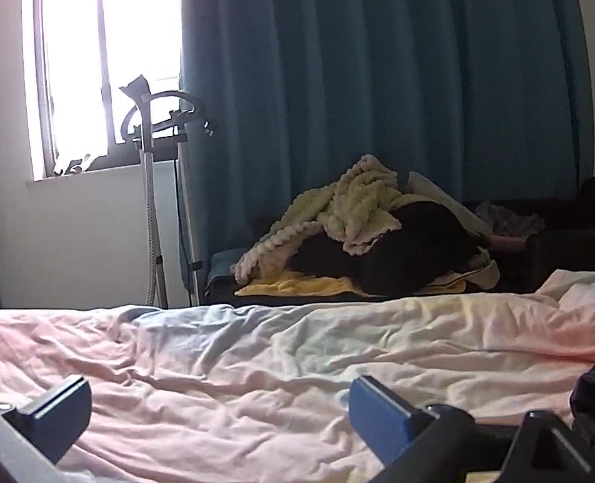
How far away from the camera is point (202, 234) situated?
1.517 m

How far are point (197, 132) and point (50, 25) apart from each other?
101.5 centimetres

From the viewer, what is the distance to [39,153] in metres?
1.718

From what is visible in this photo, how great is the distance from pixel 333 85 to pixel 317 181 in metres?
0.353

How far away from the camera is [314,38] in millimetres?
1560

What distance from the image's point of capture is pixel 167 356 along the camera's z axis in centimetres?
53.4

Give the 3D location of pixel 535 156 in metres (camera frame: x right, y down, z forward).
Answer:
(0.959, -0.345, 1.680)

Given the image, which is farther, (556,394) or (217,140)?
(217,140)

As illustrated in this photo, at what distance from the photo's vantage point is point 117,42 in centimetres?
169.7

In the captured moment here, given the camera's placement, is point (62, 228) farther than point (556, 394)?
Yes

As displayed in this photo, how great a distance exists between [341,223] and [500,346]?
0.867m

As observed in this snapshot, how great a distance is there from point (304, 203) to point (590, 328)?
1.140 metres

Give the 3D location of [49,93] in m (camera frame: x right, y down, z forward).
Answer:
(-1.028, -0.657, 1.720)

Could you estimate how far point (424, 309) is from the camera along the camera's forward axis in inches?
24.31

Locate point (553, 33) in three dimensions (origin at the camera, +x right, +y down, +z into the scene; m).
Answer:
(1.086, -0.859, 1.585)

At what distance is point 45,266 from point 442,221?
152.1 centimetres

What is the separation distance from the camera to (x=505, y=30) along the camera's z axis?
1582 mm

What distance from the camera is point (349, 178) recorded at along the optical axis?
1449 mm

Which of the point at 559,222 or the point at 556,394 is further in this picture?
the point at 559,222

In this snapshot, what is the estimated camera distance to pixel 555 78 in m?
1.622

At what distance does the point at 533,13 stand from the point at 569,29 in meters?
0.183
